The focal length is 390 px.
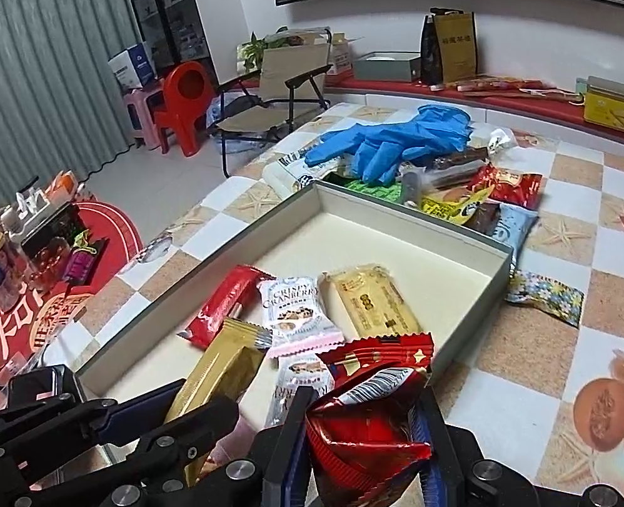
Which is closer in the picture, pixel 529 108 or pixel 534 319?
pixel 534 319

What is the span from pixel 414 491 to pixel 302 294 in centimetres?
14.9

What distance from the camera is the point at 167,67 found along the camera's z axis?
2.401 m

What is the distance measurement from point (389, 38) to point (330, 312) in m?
1.694

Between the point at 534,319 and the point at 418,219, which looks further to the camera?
the point at 418,219

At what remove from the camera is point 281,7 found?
1.845 metres

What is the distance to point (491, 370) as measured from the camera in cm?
21.2

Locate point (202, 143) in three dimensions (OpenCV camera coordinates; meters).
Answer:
(-0.676, -0.678, 2.237)

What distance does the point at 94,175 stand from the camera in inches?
102.00

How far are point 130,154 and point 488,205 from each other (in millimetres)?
2901

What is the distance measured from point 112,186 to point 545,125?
2.390 meters

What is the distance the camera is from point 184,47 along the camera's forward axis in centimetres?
229.7

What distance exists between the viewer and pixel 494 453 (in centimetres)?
17.2

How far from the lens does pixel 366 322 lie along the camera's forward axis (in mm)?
246

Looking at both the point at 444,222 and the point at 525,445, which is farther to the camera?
the point at 444,222

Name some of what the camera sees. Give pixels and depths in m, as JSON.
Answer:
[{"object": "small patterned packet", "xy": [546, 296], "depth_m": 0.230}, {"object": "crumpled red snack packet", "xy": [371, 421], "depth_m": 0.091}]

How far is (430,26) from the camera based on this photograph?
46.58 inches

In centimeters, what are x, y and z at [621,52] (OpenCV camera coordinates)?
(106.4, -78.6, 91.7)
